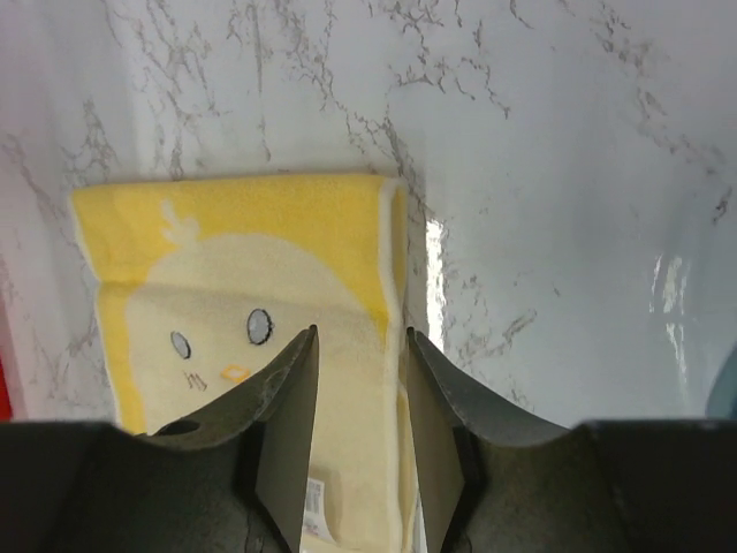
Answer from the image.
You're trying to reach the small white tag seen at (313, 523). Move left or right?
Left
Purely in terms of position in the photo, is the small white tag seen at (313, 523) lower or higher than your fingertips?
Lower
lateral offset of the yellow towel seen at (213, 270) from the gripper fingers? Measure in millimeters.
Left 90 mm
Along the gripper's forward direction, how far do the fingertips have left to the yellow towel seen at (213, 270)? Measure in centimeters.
Around 10.0 cm
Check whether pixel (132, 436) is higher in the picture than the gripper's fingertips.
No
